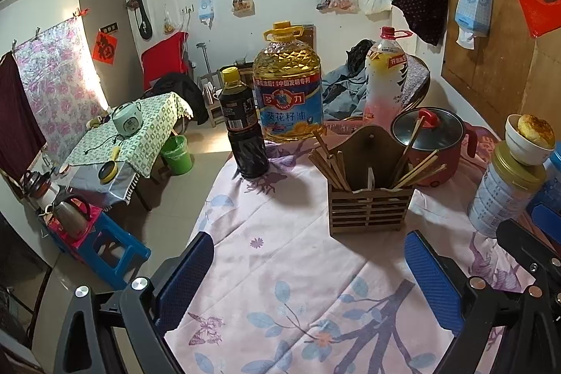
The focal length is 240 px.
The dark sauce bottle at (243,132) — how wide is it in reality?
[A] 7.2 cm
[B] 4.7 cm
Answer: A
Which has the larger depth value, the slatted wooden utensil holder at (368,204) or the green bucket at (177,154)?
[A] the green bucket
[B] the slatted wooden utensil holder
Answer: A
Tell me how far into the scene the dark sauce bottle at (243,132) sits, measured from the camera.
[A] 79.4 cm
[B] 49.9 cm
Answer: B
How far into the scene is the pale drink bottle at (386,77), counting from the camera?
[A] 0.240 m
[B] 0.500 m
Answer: B
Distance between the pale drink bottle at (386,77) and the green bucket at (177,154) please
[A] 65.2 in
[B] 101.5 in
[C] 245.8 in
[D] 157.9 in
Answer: A
